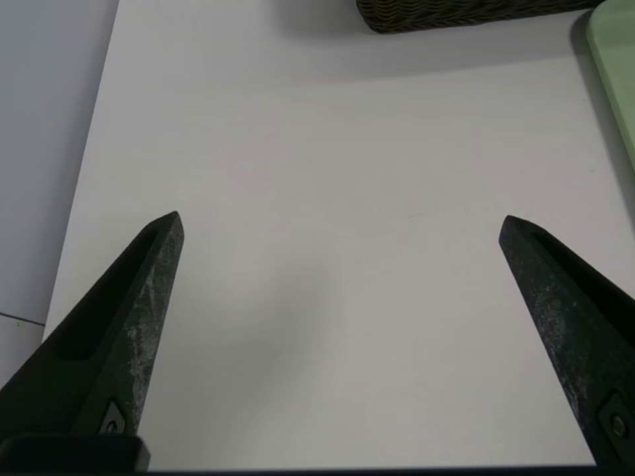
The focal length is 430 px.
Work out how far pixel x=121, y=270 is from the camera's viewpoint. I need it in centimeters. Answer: 10
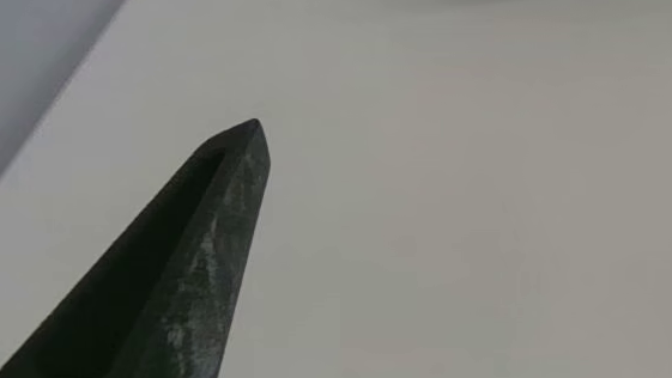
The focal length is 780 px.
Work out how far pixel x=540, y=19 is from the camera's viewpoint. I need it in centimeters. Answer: 40
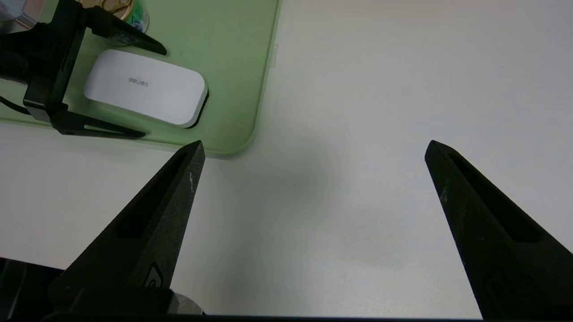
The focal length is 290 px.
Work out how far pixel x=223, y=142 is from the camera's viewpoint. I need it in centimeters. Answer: 31
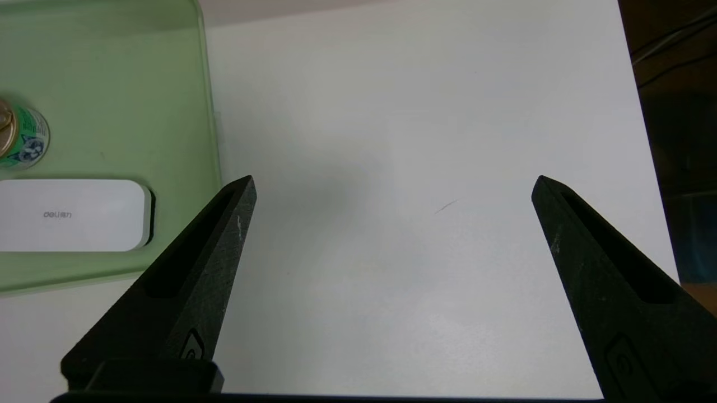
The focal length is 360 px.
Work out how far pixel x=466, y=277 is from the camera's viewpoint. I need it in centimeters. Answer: 33
